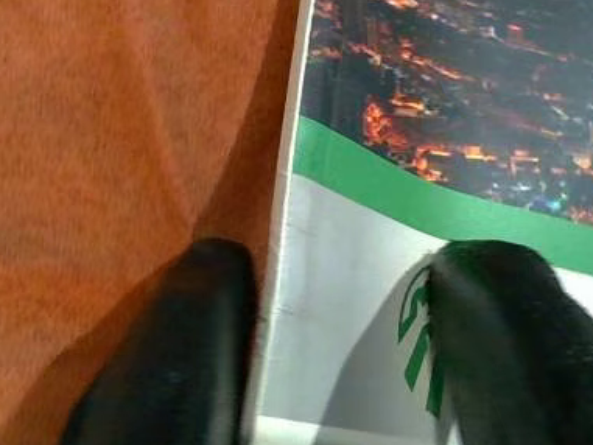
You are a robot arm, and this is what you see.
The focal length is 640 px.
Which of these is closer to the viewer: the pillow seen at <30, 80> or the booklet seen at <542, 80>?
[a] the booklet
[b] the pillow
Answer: b
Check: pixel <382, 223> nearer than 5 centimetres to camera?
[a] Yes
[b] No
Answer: b
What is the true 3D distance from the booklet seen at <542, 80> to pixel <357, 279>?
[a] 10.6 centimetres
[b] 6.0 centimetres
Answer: b
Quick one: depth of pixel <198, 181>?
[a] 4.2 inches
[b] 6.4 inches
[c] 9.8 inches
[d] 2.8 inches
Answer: a
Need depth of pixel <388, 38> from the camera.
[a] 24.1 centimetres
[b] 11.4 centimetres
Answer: b
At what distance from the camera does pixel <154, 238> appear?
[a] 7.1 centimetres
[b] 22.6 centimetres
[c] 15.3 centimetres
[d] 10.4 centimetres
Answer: d
